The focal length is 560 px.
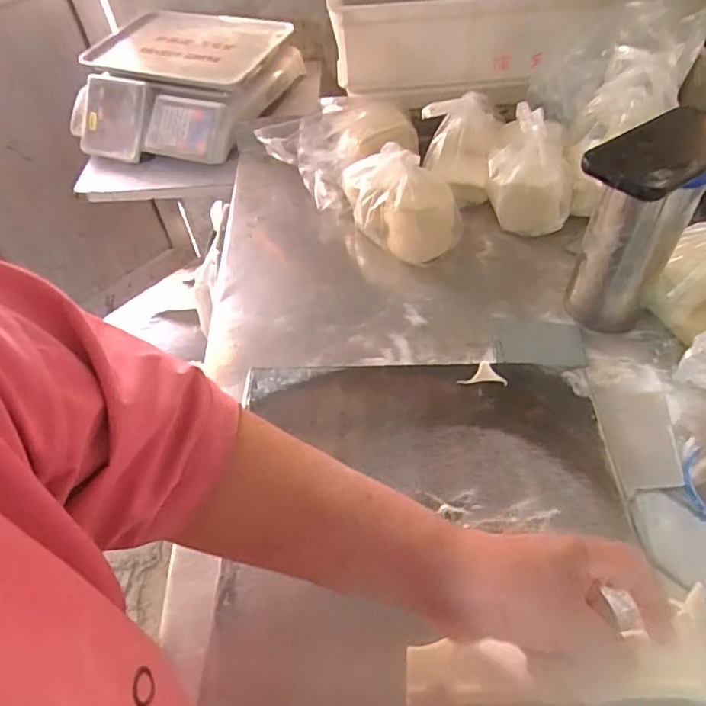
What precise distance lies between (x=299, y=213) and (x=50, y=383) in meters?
0.659

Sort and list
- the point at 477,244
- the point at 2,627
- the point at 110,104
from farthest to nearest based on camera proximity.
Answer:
the point at 110,104, the point at 477,244, the point at 2,627

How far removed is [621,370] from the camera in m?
0.630

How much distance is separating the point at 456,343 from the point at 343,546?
1.317ft

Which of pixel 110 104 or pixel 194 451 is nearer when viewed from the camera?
pixel 194 451

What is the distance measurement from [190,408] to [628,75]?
739 mm

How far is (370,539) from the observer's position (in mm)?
296

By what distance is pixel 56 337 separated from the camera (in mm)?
263

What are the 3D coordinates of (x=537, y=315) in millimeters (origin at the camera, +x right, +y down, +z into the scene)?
(225, -46, 686)

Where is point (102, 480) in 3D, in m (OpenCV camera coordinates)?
(-0.118, 0.060, 0.266)

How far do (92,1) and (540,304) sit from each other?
111.7cm

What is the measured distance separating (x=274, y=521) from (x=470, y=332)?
429mm

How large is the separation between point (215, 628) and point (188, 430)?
253 mm

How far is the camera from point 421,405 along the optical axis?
0.586 m

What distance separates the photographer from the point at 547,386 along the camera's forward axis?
60.0cm

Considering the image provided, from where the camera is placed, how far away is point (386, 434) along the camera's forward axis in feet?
1.825

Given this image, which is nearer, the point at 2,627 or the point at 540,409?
the point at 2,627

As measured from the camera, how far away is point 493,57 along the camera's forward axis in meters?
0.858

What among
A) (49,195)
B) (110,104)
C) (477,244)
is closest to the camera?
(477,244)

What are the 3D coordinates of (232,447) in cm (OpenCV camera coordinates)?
(-6.5, 5.1, 30.4)

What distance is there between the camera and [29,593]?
0.189 metres

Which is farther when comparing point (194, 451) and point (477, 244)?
point (477, 244)

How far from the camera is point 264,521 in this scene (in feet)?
0.978
